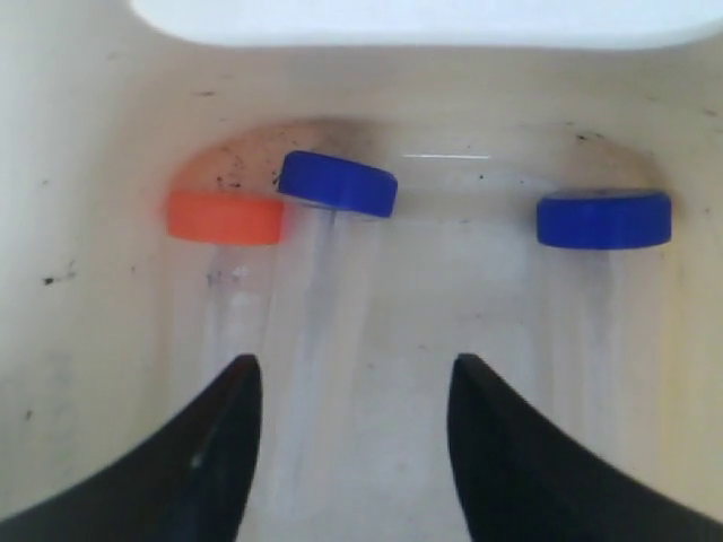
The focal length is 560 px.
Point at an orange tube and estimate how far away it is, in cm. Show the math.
Pixel: (226, 217)
Opposite edges: (164, 212), (283, 224)
Apparent size = √((283 − 164)² + (224 − 212)²) = 120 px
Real size ≈ 3.5 cm
Distance from the camera = focal length × real size / apparent size = 560 × 3.5 / 120 = 16.3 cm
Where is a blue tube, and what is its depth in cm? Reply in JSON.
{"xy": [339, 185], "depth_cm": 15.4}
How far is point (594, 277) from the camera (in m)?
0.169
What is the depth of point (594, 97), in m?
0.120
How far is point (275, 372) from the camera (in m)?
0.190
